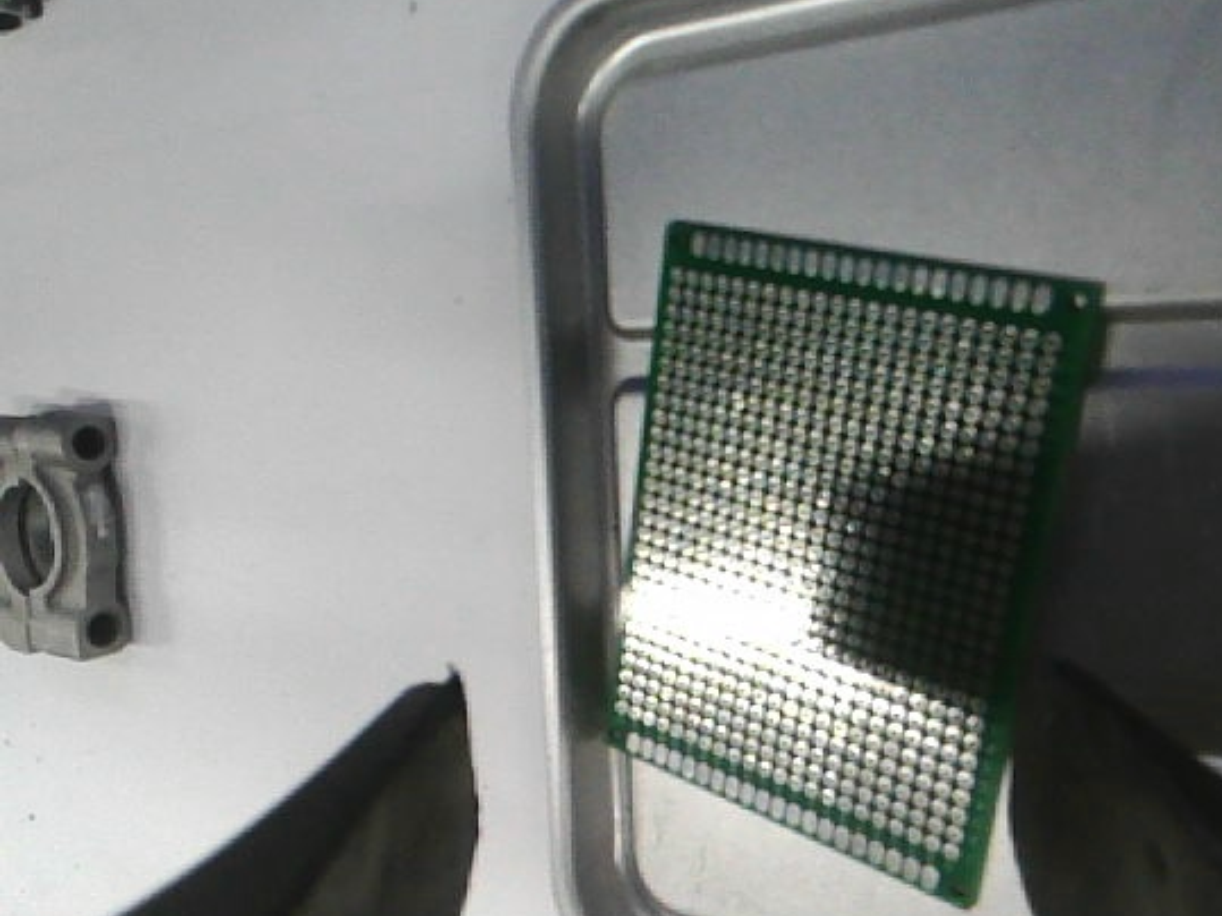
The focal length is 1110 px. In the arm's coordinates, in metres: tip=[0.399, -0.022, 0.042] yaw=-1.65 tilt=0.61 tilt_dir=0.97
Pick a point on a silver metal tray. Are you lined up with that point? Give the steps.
Silver metal tray: pixel (1202, 123)
Going straight down, the gripper lands at: (881, 676)
Error right in the picture: about 0.039 m
Error up in the picture: about 0.065 m
Picture right, in the arm's axes = (cos(yaw), sin(yaw)) = (cos(-1.65), sin(-1.65)) = (-0.079, -0.997)
Picture up, in the arm's axes = (-sin(yaw), cos(yaw)) = (0.997, -0.079)
Move = error right * picture right + error up * picture up = 0.039 * (-0.079, -0.997) + 0.065 * (0.997, -0.079) = (0.062, -0.044) m
New position = tip + move = (0.399, -0.022) + (0.062, -0.044) = (0.461, -0.066) m
Distance to move = sqrt(0.062^2 + (-0.044)^2) = 0.076 m
Lined up (within 0.02 m)? 0.076 >= 0.02, so no
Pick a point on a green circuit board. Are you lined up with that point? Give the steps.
Green circuit board: pixel (864, 409)
Going straight down, the gripper lands at: (881, 676)
Error right in the picture: about -0.001 m
Error up in the picture: about 0.035 m
Picture right, in the arm's axes = (cos(yaw), sin(yaw)) = (cos(-1.65), sin(-1.65)) = (-0.079, -0.997)
Picture up, in the arm's axes = (-sin(yaw), cos(yaw)) = (0.997, -0.079)
Move = error right * picture right + error up * picture up = -0.001 * (-0.079, -0.997) + 0.035 * (0.997, -0.079) = (0.035, -0.002) m
New position = tip + move = (0.399, -0.022) + (0.035, -0.002) = (0.434, -0.024) m
Distance to move = sqrt(0.035^2 + (-0.002)^2) = 0.035 m
Lined up (within 0.02 m)? 0.035 >= 0.02, so no
